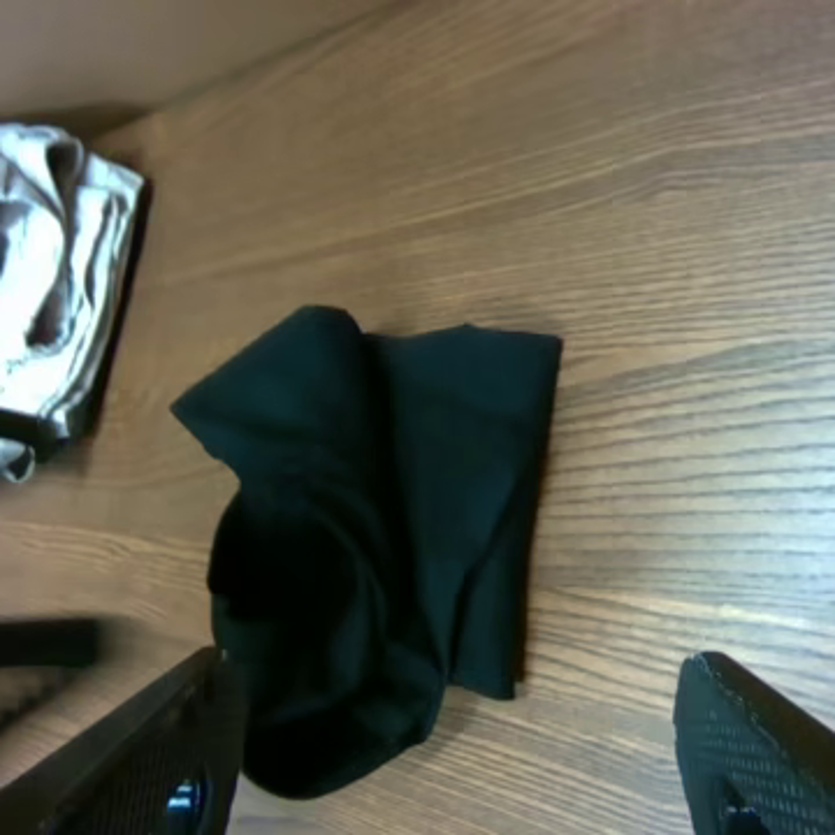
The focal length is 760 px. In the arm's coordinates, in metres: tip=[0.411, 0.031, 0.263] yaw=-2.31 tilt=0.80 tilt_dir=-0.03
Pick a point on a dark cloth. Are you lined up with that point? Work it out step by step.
Dark cloth: at (374, 432)
Going straight down, the gripper lands at: (814, 577)
Offset right in the image ≈ -0.201 m
Offset up in the image ≈ 0.069 m
Image right, in the arm's axes = (cos(yaw), sin(yaw)) = (cos(-2.31), sin(-2.31)) = (-0.674, -0.739)
Image up, in the arm's axes = (-sin(yaw), cos(yaw)) = (0.739, -0.674)
Move = offset right * image right + offset up * image up = -0.201 * (-0.674, -0.739) + 0.069 * (0.739, -0.674) = (0.186, 0.102) m
New position = tip + move = (0.411, 0.031) + (0.186, 0.102) = (0.597, 0.133) m
Distance to move = sqrt(0.186^2 + 0.102^2) = 0.212 m
Lined up (within 0.02 m)? 0.212 >= 0.02, so no
